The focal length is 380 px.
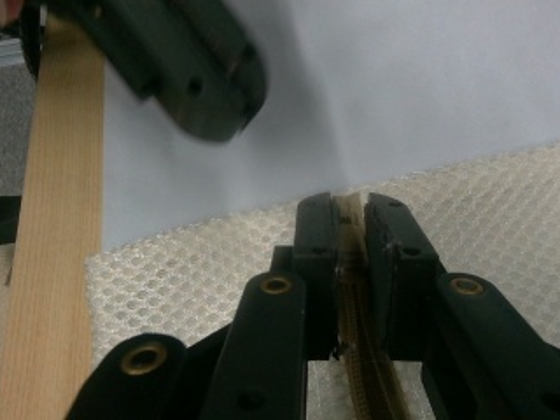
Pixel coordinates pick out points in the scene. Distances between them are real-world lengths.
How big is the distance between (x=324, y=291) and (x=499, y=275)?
0.070 meters

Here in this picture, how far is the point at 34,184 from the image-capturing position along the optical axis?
17.9 cm

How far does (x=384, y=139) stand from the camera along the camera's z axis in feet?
0.455

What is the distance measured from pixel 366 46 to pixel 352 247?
0.329 feet

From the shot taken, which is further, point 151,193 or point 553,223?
point 151,193

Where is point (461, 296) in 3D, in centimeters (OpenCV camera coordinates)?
(3.1, 1.5, 6.2)

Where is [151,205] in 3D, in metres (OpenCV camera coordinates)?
(-0.048, -0.002, 0.148)

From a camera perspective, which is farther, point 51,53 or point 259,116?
point 51,53

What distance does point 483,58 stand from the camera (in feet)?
0.475

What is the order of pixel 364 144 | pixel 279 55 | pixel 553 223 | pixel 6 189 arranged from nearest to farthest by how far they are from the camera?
pixel 553 223
pixel 364 144
pixel 279 55
pixel 6 189

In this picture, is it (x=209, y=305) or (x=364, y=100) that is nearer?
(x=209, y=305)

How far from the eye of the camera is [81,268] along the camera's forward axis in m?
0.158

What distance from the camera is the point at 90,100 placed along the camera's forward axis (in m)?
0.192

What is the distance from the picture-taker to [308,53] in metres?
0.161

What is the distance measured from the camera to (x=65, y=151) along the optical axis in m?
0.183

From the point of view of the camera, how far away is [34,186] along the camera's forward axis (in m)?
0.178

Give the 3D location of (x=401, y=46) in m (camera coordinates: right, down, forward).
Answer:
(0.051, -0.068, 0.154)

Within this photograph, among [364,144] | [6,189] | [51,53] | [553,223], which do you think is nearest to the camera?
[553,223]

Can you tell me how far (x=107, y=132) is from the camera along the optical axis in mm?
167

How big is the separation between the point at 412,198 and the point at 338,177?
27 mm

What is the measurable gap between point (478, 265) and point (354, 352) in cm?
5.1

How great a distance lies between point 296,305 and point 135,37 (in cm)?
6.4

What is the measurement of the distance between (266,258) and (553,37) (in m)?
0.143
